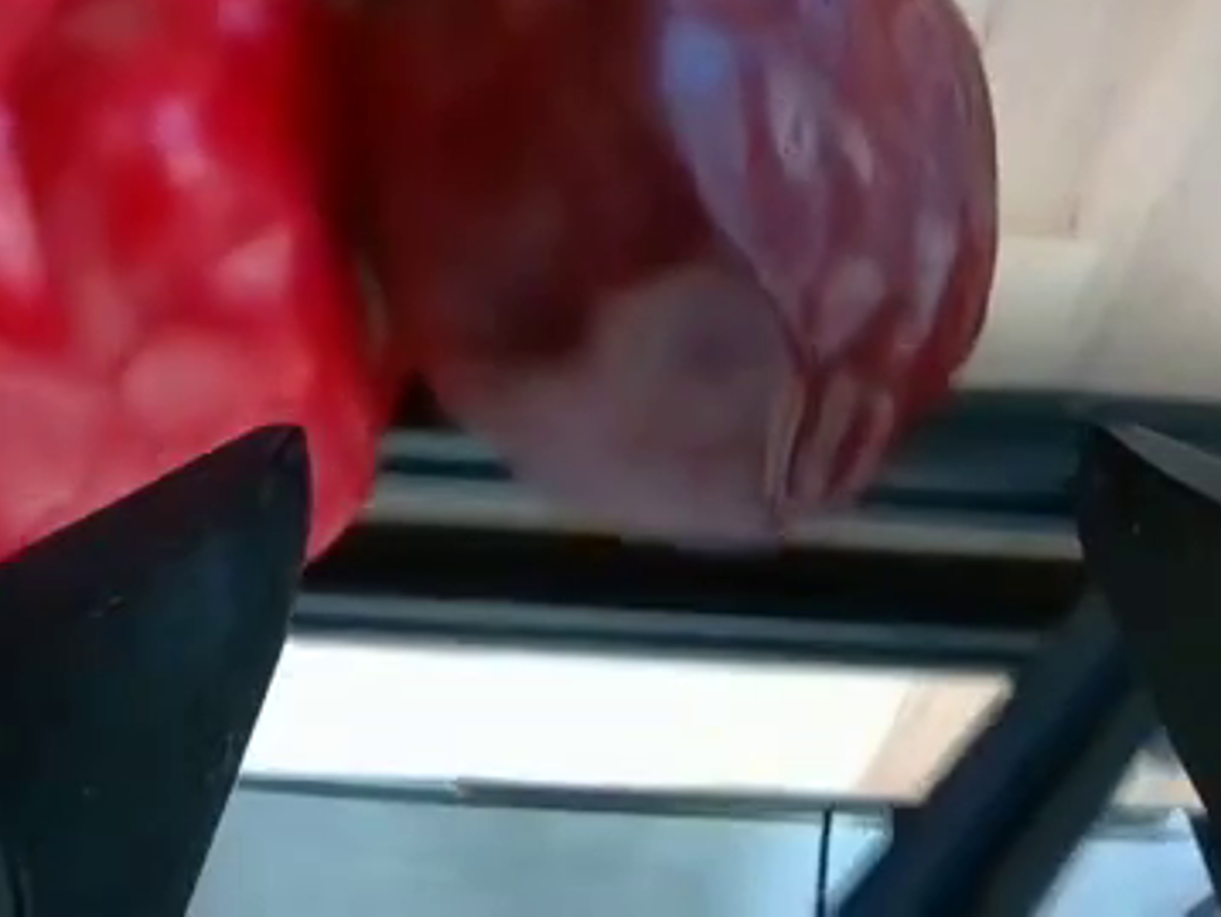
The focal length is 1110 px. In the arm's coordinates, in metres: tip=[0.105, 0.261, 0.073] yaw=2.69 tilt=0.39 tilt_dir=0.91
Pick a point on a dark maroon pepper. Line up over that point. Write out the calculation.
Dark maroon pepper: pixel (687, 134)
Spot straight below the gripper: (731, 400)
Offset right in the image ≈ -0.007 m
Offset up in the image ≈ 0.028 m
Image right, in the arm's axes = (cos(yaw), sin(yaw)) = (cos(2.69), sin(2.69)) = (-0.900, 0.436)
Image up, in the arm's axes = (-sin(yaw), cos(yaw)) = (-0.436, -0.900)
Move = offset right × image right + offset up × image up = -0.007 × (-0.900, 0.436) + 0.028 × (-0.436, -0.900) = (-0.006, -0.028) m
Goal = tip + move = (0.105, 0.261) + (-0.006, -0.028) = (0.099, 0.233) m
Distance to move = √((-0.006)² + (-0.028)²) = 0.029 m
Already lined up (within 0.02 m)? 0.029 ≥ 0.02, so no
